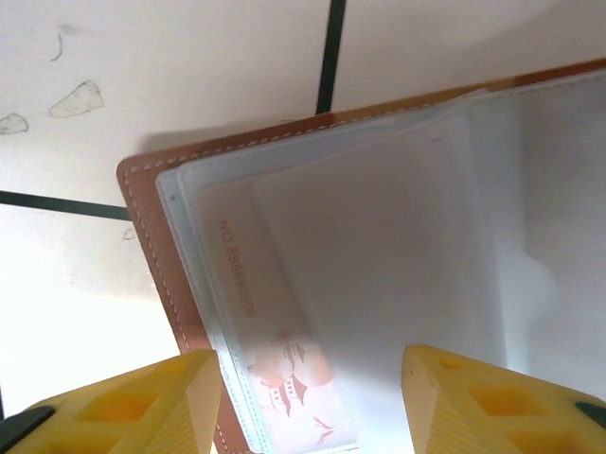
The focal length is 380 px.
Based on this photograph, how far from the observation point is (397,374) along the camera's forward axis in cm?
10.6

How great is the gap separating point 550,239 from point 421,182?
40mm

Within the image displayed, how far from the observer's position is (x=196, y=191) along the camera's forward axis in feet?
0.31

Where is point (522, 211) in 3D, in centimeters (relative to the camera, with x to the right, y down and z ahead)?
(5.8, -0.5, 9.8)

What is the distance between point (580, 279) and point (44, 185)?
0.15 metres

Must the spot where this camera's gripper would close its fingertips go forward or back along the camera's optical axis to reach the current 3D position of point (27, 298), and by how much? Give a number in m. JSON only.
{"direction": "forward", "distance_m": 0.025}

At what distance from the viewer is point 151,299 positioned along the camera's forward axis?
0.381 ft

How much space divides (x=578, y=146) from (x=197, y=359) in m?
0.11

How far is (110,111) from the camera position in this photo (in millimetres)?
99

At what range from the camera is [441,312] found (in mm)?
101

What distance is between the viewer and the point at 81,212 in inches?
4.26

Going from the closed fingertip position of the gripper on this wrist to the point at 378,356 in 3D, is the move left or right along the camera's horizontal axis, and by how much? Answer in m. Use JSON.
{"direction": "right", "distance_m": 0.019}

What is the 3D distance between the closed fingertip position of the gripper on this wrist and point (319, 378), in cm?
1.7

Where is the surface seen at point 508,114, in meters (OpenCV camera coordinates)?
(0.052, -0.029, 0.093)

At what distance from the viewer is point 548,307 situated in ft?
0.34

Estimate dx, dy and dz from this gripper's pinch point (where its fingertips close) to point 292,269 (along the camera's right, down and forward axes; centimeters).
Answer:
(-0.5, -2.4, 0.6)

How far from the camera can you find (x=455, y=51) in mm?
92

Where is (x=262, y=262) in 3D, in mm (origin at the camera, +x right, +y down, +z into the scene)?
(-11, 8, 99)

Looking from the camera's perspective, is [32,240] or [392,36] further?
[32,240]

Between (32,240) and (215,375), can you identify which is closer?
(215,375)

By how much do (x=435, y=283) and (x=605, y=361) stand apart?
59 mm

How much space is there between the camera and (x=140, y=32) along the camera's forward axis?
0.09 meters

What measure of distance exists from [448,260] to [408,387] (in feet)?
0.11

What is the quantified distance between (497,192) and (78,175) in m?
0.12
